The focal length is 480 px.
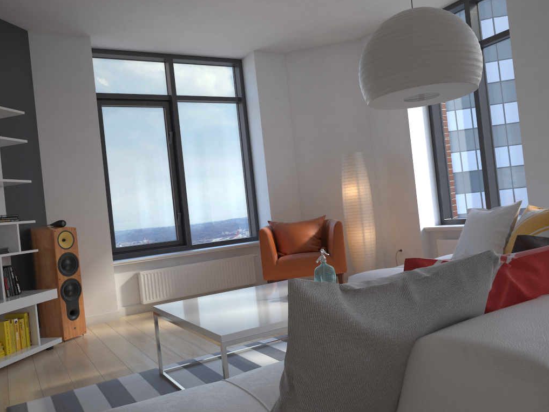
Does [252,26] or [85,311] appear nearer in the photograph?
[85,311]

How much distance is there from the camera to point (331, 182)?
6121 mm

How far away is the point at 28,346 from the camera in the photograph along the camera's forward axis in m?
3.89

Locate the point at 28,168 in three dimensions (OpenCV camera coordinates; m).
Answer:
(-2.35, -0.36, 4.57)

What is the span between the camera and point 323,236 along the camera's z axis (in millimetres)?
5619

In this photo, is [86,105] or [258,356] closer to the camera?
[258,356]

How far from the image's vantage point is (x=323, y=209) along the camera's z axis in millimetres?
6155

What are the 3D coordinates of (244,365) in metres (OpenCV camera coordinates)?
(-0.19, 1.01, 3.03)

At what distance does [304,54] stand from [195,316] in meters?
4.49

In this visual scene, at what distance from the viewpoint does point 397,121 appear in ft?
18.3

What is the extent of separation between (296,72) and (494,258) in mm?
5525

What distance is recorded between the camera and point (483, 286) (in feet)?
3.18

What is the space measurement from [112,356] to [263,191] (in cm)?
301

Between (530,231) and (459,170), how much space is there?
2536 millimetres

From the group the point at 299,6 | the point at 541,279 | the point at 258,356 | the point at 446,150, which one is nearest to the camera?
the point at 541,279

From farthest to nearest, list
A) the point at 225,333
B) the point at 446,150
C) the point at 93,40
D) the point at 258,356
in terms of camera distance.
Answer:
the point at 446,150 → the point at 93,40 → the point at 258,356 → the point at 225,333

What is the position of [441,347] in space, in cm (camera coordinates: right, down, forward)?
(28, 24, 81)

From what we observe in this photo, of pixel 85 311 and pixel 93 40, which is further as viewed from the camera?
pixel 93 40

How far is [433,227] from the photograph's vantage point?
5.35m

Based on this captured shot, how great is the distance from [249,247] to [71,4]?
326 cm

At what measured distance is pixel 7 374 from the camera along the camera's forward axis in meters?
3.44

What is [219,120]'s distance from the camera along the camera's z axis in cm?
624

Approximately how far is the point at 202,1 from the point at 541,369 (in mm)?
4529
